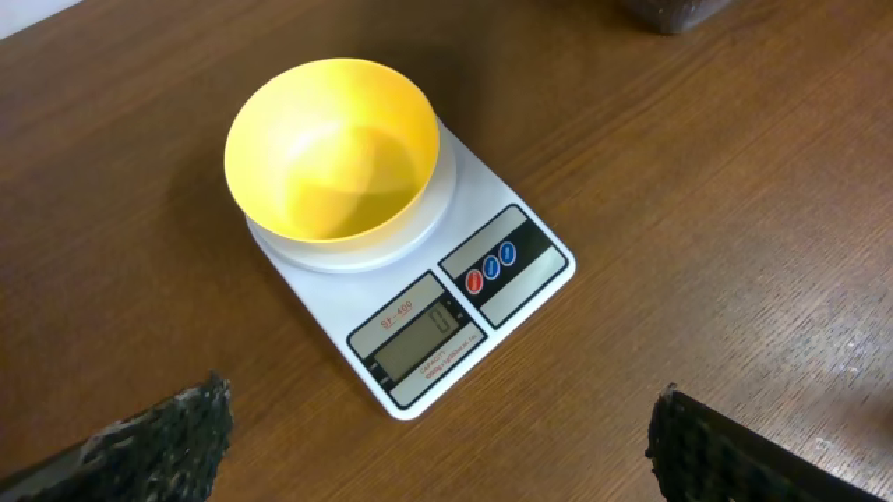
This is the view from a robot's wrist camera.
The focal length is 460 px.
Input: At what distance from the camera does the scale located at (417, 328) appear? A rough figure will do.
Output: 277 millimeters.
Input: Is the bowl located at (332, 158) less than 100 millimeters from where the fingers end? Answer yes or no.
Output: No.
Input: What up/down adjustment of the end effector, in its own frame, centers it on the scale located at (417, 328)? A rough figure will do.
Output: 91 millimeters down.
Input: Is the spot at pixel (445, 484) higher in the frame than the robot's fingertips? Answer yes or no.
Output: No.
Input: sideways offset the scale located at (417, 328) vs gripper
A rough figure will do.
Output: 18 millimeters to the left.
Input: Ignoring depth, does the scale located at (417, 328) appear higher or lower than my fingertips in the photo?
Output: Higher.
